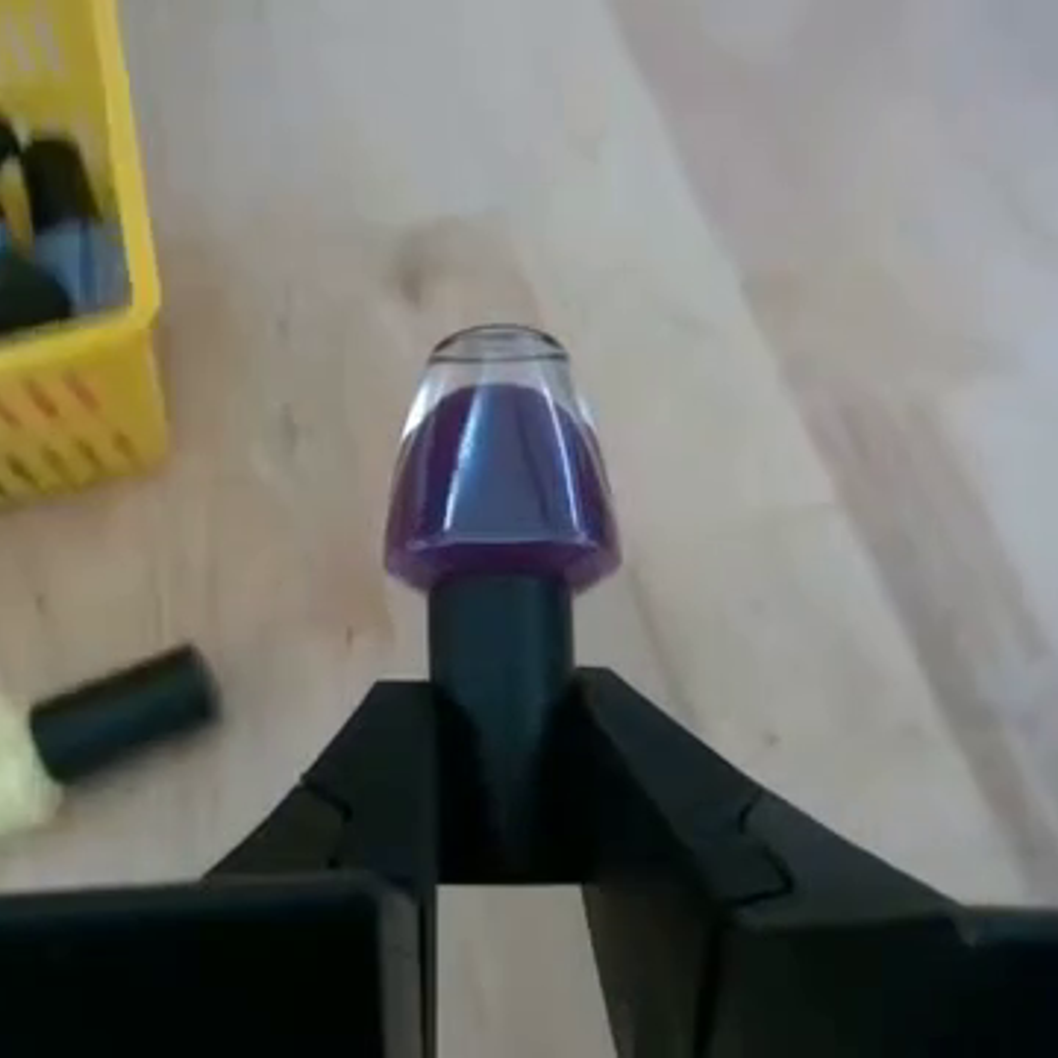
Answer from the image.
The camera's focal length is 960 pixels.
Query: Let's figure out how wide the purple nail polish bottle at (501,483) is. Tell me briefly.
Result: About 2.2 centimetres.
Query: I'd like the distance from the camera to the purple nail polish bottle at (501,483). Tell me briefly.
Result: Its depth is about 10.0 centimetres.
